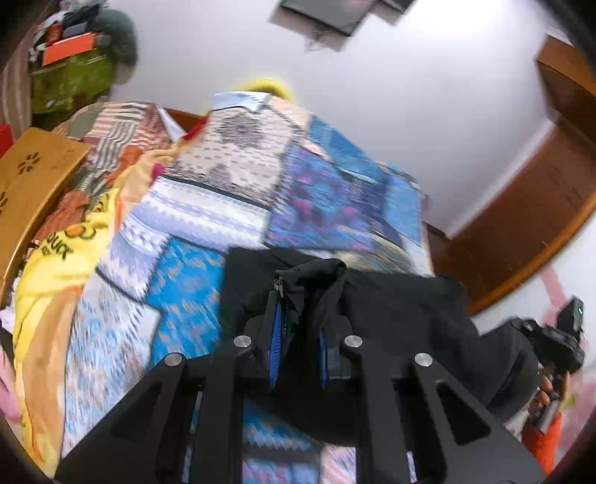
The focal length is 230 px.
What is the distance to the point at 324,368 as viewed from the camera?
0.222 feet

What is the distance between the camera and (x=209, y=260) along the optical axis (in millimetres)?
314

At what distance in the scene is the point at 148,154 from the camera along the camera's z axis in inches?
14.54

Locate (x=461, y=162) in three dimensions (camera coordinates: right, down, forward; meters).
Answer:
(1.280, -0.610, 1.389)

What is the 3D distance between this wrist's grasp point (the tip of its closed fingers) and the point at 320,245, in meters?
0.248

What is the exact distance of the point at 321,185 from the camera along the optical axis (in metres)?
0.472

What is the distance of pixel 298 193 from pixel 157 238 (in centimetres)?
25.8

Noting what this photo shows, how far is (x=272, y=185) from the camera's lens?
0.406m

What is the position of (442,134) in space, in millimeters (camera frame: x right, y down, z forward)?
(991, -723, 1231)

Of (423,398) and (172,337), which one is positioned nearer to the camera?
(423,398)

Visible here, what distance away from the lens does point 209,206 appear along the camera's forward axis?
36.3 centimetres

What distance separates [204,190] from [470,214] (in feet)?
7.729

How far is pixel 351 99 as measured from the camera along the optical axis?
109.9 cm

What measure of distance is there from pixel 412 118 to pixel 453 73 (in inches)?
17.75

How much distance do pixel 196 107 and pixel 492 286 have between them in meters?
2.504

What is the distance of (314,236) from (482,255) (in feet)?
6.604

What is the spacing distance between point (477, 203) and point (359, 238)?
2154 millimetres

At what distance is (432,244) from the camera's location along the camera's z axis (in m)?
1.886

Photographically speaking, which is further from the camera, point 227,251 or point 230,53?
point 230,53

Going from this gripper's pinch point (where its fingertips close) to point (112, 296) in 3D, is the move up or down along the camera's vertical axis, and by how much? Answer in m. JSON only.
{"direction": "down", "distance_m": 0.034}

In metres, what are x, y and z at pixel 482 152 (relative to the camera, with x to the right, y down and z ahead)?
(1.472, -0.701, 1.295)

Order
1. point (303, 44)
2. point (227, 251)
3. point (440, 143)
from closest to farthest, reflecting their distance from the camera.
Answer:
1. point (227, 251)
2. point (303, 44)
3. point (440, 143)

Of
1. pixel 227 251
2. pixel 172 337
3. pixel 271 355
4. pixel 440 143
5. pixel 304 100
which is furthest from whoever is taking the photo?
pixel 440 143

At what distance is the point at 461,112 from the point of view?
1078 millimetres

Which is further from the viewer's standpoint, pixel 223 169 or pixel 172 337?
pixel 223 169

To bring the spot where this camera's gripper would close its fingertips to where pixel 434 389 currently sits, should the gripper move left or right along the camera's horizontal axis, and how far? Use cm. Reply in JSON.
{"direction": "right", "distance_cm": 4.1}

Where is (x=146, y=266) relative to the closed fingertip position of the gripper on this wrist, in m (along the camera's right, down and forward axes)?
(-0.206, 0.001, 0.131)
